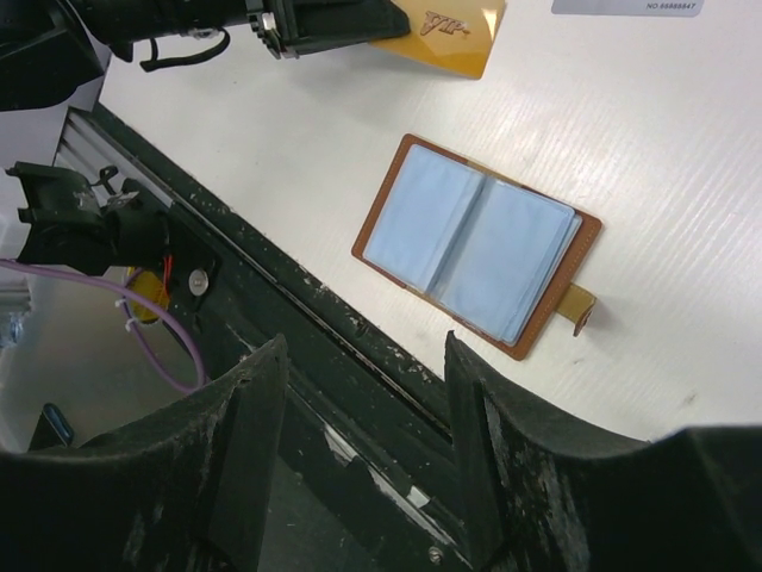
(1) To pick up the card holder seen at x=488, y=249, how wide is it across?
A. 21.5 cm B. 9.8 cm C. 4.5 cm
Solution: B
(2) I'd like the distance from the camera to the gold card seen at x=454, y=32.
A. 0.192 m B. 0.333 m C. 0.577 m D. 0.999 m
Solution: B
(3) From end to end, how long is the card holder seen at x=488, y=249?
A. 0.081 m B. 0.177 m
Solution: B
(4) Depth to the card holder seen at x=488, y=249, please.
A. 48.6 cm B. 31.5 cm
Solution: B
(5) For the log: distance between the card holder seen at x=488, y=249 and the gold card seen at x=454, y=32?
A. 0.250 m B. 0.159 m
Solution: B
